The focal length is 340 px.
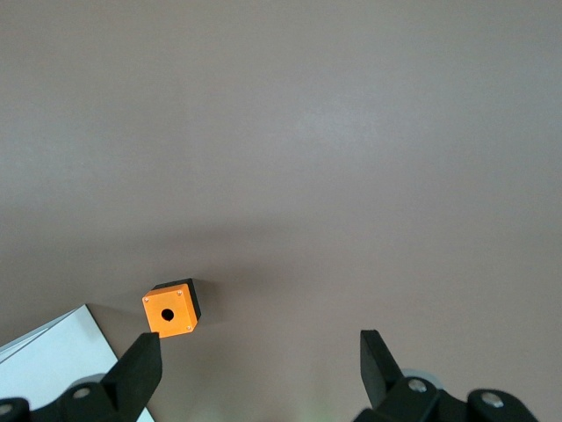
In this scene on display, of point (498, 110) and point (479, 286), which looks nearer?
point (498, 110)

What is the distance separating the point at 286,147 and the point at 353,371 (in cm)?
44.7

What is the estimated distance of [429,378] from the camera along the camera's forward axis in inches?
25.79

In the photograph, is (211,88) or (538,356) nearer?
(211,88)

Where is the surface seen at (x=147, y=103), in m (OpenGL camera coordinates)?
(-0.238, 0.191, -0.592)

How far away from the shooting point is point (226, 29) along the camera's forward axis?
575 mm

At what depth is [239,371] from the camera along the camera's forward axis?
2.161 ft

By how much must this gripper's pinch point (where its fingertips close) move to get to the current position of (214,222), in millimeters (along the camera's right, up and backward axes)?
(-114, 41, -456)

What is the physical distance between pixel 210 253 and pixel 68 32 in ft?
1.485

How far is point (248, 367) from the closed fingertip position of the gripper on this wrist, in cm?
55.3

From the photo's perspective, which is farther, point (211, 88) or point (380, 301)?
point (380, 301)

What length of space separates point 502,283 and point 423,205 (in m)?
0.215

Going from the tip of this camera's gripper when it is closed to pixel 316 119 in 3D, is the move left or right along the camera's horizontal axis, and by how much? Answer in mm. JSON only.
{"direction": "right", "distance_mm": 69}

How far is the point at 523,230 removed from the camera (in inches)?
24.30

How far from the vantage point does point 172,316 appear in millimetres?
583

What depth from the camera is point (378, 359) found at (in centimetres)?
12.3

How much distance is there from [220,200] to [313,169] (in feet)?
0.577

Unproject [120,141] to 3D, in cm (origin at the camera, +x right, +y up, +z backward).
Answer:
(-28.9, 12.5, -60.1)

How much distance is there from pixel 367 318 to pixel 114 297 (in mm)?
480

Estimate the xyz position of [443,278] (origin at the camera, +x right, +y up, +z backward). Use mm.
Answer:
(298, -123, -630)

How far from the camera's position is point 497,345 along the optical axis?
647mm

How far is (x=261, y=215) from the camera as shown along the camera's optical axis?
2.025 ft

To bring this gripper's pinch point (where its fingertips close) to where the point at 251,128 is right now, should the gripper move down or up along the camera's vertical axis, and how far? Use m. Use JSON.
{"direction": "up", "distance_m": 0.206}

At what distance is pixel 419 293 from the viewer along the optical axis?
0.635 m

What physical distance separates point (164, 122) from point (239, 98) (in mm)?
139
